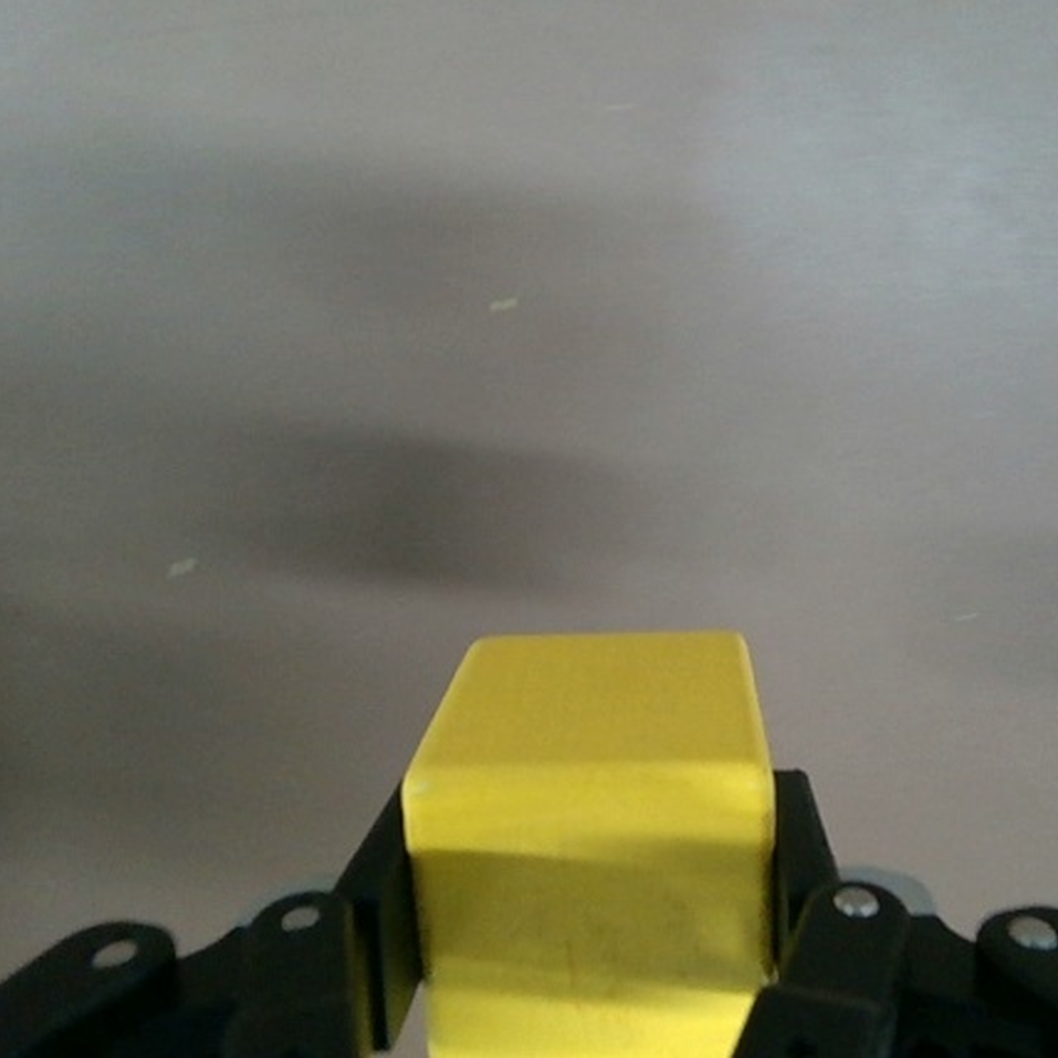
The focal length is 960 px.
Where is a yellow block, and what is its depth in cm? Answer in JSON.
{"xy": [592, 787], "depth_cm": 12.9}
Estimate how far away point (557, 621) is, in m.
0.351
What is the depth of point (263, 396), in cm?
33.0
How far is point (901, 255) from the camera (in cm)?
31.4
